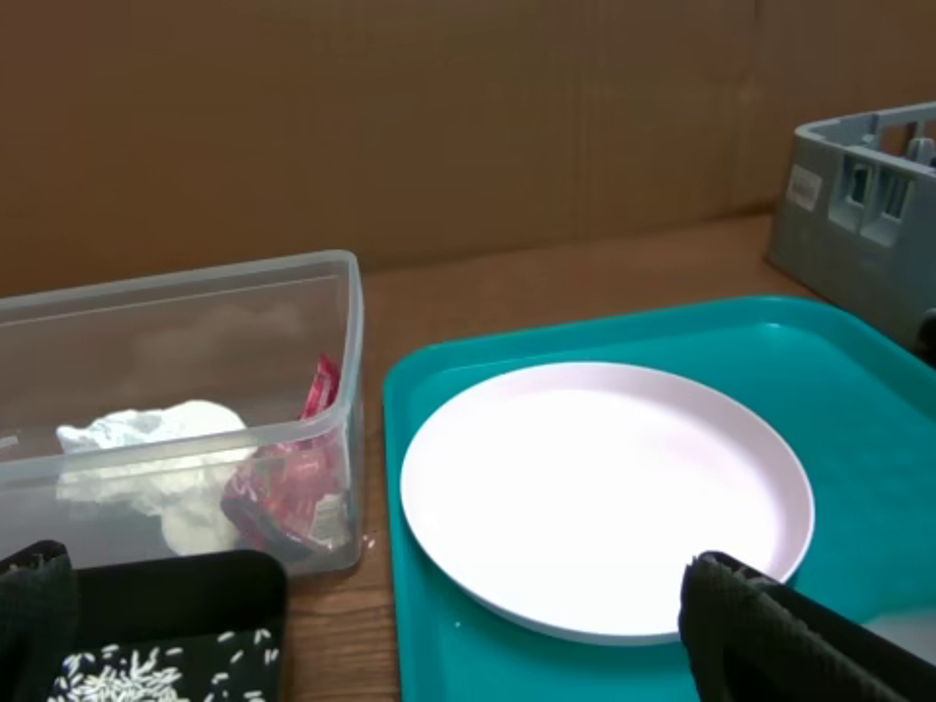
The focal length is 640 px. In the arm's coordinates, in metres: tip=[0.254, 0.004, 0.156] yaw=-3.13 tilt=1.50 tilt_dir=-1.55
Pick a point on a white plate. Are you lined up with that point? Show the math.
White plate: at (595, 468)
Spot straight below the gripper: below the picture
Gap right in the picture ~ 0.092 m
Gap up in the picture ~ 0.191 m
Picture right, in the arm's axes = (cos(yaw), sin(yaw)) = (cos(-3.13), sin(-3.13)) = (-1.000, -0.012)
Picture up, in the arm's axes = (-sin(yaw), cos(yaw)) = (0.012, -1.000)
Move = gap right * picture right + gap up * picture up = 0.092 * (-1.000, -0.012) + 0.191 * (0.012, -1.000) = (-0.090, -0.192) m
Target = tip + move = (0.254, 0.004) + (-0.090, -0.192) = (0.164, -0.188) m
Length of the move = sqrt((-0.090)**2 + (-0.192)**2) = 0.212 m
Lined up (within 0.02 m)? 0.212 >= 0.02, so no
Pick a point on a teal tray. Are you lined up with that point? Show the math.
Teal tray: at (907, 476)
Spot straight below the gripper: below the picture
Gap right in the picture ~ 0.234 m
Gap up in the picture ~ 0.165 m
Picture right, in the arm's axes = (cos(yaw), sin(yaw)) = (cos(-3.13), sin(-3.13)) = (-1.000, -0.012)
Picture up, in the arm's axes = (-sin(yaw), cos(yaw)) = (0.012, -1.000)
Move = gap right * picture right + gap up * picture up = 0.234 * (-1.000, -0.012) + 0.165 * (0.012, -1.000) = (-0.232, -0.168) m
Target = tip + move = (0.254, 0.004) + (-0.232, -0.168) = (0.022, -0.164) m
Length of the move = sqrt((-0.232)**2 + (-0.168)**2) = 0.286 m
Lined up (within 0.02 m)? 0.286 >= 0.02, so no
